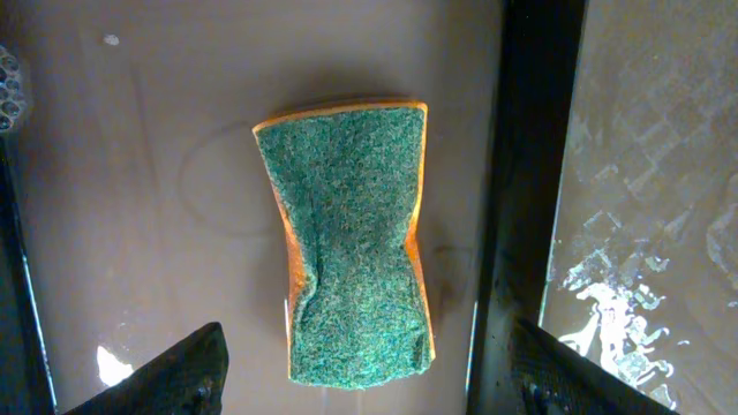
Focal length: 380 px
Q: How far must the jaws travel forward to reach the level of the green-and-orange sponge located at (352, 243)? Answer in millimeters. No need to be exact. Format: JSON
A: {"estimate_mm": 33}
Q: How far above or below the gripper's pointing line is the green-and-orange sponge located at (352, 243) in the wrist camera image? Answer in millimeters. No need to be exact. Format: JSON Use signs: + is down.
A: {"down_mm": -9}
